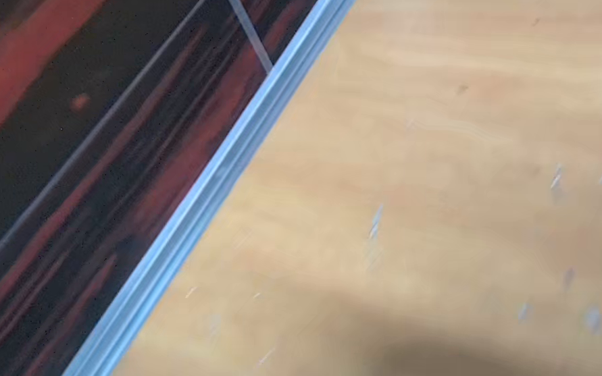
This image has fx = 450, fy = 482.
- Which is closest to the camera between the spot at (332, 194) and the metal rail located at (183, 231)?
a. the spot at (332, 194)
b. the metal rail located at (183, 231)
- a
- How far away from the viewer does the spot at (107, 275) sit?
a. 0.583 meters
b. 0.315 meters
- b
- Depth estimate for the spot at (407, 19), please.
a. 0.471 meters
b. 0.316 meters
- b
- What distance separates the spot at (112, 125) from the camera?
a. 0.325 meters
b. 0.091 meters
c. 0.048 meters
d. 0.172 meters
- a
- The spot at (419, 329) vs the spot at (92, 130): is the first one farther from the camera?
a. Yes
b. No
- b
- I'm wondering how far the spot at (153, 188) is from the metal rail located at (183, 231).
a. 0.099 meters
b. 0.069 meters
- b
